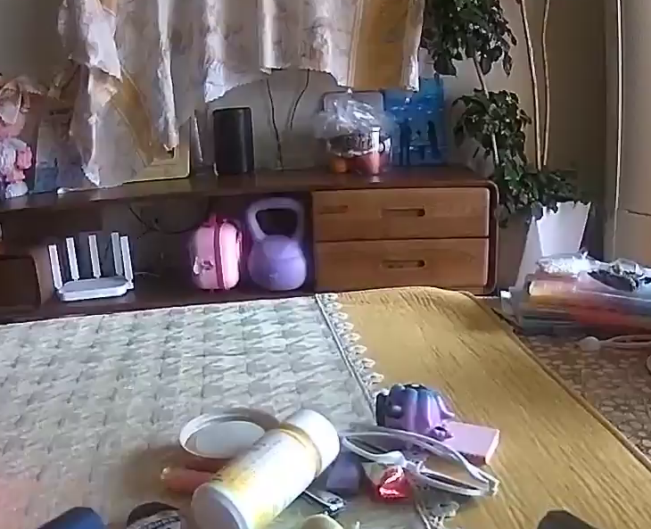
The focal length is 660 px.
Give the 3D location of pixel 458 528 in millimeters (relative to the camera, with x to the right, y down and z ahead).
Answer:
(83, 162, 383)

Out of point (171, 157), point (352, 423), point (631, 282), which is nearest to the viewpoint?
point (352, 423)

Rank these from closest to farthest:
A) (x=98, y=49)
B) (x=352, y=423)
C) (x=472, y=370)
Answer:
(x=352, y=423) → (x=472, y=370) → (x=98, y=49)

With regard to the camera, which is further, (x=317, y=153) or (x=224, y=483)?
(x=317, y=153)

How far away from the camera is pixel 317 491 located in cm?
42.2

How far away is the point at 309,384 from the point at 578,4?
67.72 inches

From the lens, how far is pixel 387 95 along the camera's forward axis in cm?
204.9

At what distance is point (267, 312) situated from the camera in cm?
78.8

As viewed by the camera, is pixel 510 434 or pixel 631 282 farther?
pixel 631 282

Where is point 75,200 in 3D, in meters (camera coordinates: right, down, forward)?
(-0.741, -0.206, 1.885)

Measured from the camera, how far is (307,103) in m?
2.097

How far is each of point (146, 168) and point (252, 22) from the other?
55.3cm

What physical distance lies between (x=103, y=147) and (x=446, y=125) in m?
1.075

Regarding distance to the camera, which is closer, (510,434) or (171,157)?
(510,434)

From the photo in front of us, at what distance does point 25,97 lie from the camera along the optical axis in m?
1.980

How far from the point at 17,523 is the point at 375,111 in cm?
168.4

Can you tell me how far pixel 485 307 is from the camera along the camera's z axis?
771 millimetres

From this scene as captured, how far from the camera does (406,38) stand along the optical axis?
188.4 centimetres

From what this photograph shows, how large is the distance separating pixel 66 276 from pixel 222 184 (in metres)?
0.585

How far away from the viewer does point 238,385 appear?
0.597 meters

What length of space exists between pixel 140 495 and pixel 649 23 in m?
1.794

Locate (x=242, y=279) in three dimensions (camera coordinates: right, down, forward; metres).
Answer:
(-0.243, 0.042, 1.935)

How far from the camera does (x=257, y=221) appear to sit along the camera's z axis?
191.2cm
